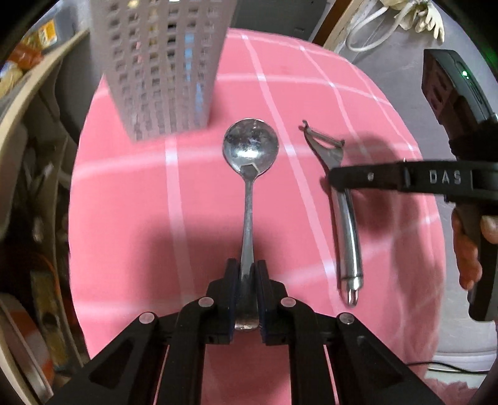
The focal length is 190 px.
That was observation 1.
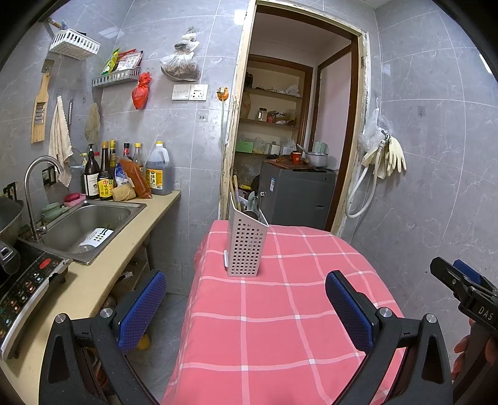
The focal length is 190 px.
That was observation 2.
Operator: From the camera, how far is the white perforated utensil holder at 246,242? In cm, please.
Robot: 39
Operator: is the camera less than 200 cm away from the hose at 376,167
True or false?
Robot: true
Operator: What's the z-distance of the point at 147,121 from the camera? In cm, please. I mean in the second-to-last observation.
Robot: 10
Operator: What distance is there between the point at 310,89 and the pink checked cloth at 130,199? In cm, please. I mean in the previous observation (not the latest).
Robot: 22
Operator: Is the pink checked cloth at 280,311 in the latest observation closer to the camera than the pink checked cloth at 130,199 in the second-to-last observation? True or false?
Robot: false
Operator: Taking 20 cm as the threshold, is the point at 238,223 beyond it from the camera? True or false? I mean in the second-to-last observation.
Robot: false
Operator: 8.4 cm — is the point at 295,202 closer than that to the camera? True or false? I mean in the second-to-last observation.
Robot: false
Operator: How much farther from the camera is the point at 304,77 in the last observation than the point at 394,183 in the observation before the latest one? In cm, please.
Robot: 163
